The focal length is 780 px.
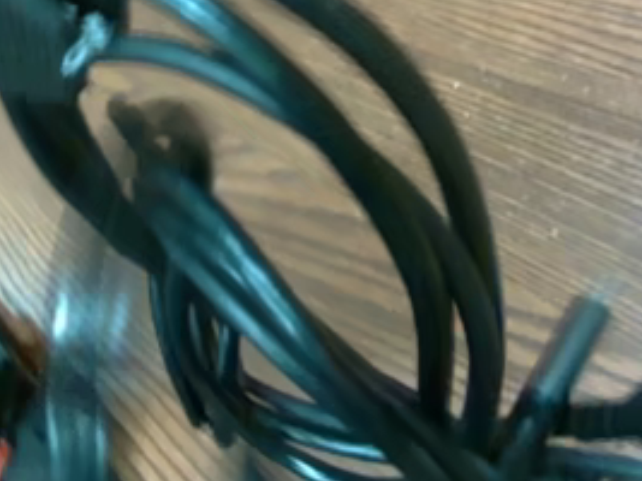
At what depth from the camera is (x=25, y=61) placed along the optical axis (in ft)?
0.331

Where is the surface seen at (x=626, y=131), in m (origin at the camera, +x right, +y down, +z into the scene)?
(0.130, -0.048, 0.366)

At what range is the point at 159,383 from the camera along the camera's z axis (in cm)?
45.3

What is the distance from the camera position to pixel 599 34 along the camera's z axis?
0.388m

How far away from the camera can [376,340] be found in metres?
0.393

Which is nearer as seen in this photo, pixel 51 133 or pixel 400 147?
pixel 51 133

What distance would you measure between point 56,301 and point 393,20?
290mm

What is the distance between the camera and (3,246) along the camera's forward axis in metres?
0.587

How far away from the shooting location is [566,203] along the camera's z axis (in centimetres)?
36.8

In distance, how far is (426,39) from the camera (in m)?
0.440

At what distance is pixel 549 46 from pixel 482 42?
3.6 cm

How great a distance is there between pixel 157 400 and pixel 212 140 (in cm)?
16.7

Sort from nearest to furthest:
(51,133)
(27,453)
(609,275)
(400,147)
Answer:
1. (51,133)
2. (609,275)
3. (400,147)
4. (27,453)

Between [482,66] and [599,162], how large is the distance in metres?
0.083

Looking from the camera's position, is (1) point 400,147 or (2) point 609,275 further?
(1) point 400,147

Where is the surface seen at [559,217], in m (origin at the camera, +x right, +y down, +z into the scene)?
(0.102, -0.011, 0.368)

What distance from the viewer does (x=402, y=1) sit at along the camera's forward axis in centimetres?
45.8

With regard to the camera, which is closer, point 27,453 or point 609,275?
point 609,275

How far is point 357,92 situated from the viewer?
17.79 inches

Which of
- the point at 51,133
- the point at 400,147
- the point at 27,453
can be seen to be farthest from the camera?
the point at 27,453

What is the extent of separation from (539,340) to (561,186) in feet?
0.230

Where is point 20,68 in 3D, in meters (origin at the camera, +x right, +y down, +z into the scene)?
(-0.042, -0.024, 0.103)

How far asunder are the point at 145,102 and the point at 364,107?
18.6cm
